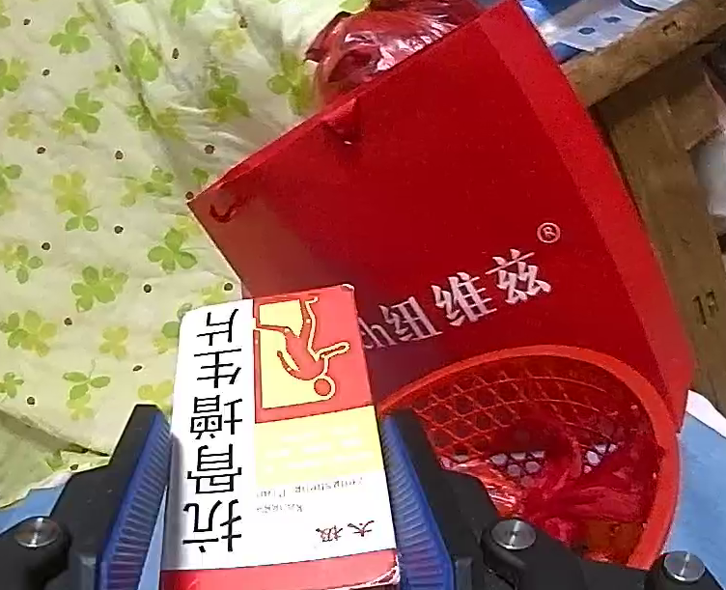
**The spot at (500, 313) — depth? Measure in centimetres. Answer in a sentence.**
The distance from the camera to the spot at (500, 313) is 39.8 centimetres.

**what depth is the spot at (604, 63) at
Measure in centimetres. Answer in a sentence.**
The depth of the spot at (604, 63) is 51.9 centimetres.

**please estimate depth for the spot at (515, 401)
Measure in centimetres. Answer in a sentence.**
The camera sees the spot at (515, 401) at a depth of 38.4 centimetres.

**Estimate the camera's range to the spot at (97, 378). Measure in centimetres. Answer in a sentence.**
The camera sees the spot at (97, 378) at a depth of 114.8 centimetres.

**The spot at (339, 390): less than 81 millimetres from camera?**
No

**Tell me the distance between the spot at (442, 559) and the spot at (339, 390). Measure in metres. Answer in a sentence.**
The direct distance between the spot at (442, 559) and the spot at (339, 390) works out to 0.054 metres.

